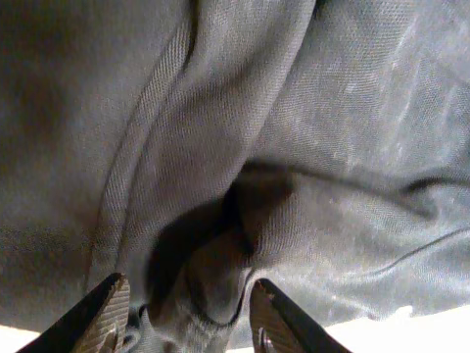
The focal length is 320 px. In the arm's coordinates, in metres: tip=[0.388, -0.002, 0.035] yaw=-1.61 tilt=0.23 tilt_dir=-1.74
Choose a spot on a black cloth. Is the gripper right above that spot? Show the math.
Black cloth: pixel (203, 145)
Spot straight below the gripper: (170, 224)
Error right in the picture: about 0.012 m
Error up in the picture: about 0.031 m
Picture right, in the arm's axes = (cos(yaw), sin(yaw)) = (cos(-1.61), sin(-1.61)) = (-0.039, -0.999)
Picture up, in the arm's axes = (-sin(yaw), cos(yaw)) = (0.999, -0.039)
Move = error right * picture right + error up * picture up = 0.012 * (-0.039, -0.999) + 0.031 * (0.999, -0.039) = (0.031, -0.013) m
New position = tip + move = (0.388, -0.002) + (0.031, -0.013) = (0.419, -0.015) m
Length of the move = sqrt(0.031^2 + (-0.013)^2) = 0.034 m
Lined up (within 0.02 m)? 0.034 >= 0.02, so no
